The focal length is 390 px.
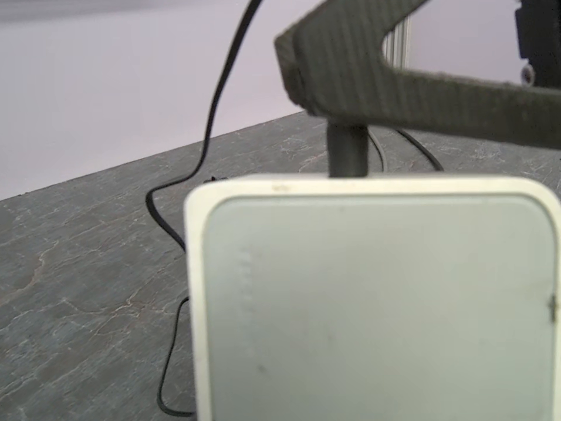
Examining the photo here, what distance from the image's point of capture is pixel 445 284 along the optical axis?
6.6cm

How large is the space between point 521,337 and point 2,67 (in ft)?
1.891

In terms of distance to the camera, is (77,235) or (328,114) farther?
(77,235)

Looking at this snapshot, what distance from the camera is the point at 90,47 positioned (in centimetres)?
53.8

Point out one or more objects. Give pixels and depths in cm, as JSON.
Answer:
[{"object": "switch", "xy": [381, 337], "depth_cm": 7.0}]

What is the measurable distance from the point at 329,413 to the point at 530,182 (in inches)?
2.11

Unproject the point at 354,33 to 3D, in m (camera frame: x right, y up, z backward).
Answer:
(0.013, 0.028, -0.066)

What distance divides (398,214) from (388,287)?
0.012m

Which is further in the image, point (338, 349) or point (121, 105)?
point (121, 105)

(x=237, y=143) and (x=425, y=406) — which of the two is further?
(x=237, y=143)

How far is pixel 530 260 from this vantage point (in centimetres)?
6.2

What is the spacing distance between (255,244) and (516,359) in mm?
51

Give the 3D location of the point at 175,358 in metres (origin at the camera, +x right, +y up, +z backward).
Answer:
(-0.069, -0.096, -0.306)

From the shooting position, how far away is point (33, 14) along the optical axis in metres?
0.503

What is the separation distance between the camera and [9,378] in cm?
31.5

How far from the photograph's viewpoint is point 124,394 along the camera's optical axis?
0.949 ft

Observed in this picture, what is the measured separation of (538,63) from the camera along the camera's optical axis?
0.085 m

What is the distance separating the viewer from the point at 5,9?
0.491 meters
